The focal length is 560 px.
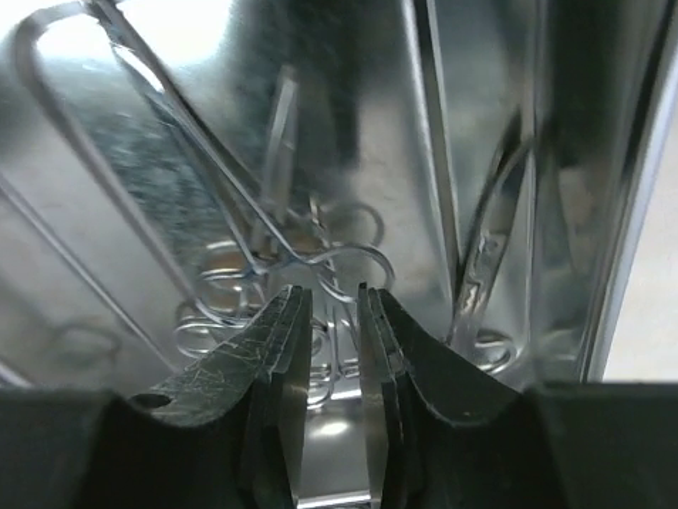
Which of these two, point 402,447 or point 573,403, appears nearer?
point 573,403

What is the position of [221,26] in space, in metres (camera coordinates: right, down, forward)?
(-0.026, -0.050, 0.118)

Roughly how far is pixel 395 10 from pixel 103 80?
6.9cm

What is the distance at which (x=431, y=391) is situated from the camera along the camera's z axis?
7.7cm

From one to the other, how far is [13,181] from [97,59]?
0.158ft

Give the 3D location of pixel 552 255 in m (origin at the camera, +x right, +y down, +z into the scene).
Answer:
(0.069, 0.000, 0.181)

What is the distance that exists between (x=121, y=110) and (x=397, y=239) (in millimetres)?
89

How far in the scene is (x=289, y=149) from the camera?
0.480ft

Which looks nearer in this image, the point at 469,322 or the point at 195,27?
the point at 195,27

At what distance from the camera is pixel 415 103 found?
13.8 cm

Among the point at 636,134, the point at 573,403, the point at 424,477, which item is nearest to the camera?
the point at 573,403

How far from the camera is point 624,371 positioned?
0.259 meters

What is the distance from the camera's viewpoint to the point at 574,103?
0.430 ft

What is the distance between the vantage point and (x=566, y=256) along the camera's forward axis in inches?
6.90

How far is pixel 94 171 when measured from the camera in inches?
5.81

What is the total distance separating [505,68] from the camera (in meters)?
0.132

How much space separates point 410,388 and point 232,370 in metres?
0.028

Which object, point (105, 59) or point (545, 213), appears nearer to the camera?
point (105, 59)

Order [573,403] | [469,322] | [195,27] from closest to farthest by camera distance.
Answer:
[573,403] < [195,27] < [469,322]

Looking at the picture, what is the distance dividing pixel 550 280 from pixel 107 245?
14.6 centimetres

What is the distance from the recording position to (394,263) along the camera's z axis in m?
0.186

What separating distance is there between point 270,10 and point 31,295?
129mm

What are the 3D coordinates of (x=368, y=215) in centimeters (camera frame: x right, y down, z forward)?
(0.9, -1.2, 16.8)
